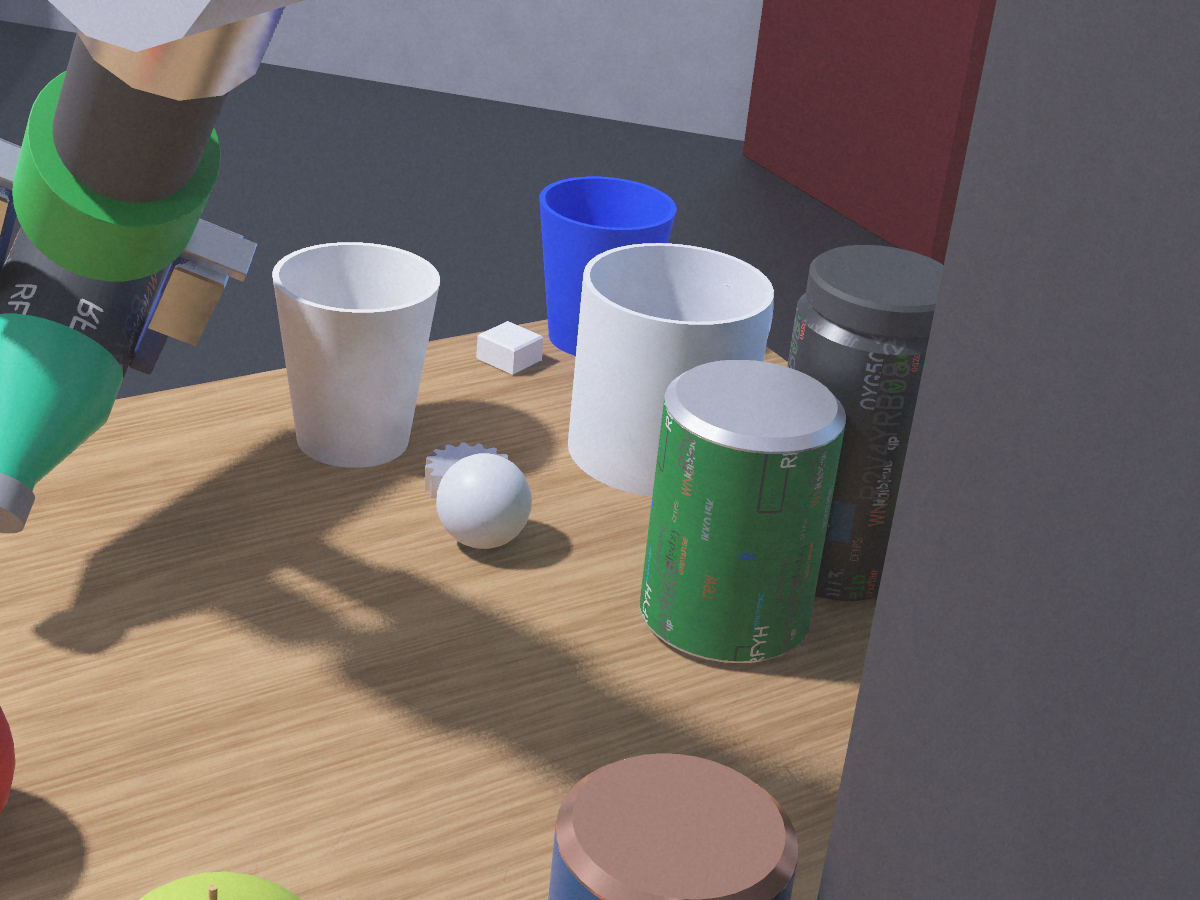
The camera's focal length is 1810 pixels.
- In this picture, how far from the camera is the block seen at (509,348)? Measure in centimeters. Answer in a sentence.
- The depth is 96.1 cm.
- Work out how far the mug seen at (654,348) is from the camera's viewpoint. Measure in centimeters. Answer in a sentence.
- I'd estimate 83.4 cm.
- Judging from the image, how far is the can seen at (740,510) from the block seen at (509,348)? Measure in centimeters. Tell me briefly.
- About 27.6 cm, straight-line.
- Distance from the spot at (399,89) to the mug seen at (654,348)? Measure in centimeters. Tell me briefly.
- Estimated: 274.5 cm.
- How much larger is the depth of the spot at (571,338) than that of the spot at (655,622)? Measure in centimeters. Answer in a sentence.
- It's 22.4 cm deeper.
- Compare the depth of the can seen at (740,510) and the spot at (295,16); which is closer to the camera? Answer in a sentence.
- The can seen at (740,510) is the nearer one.
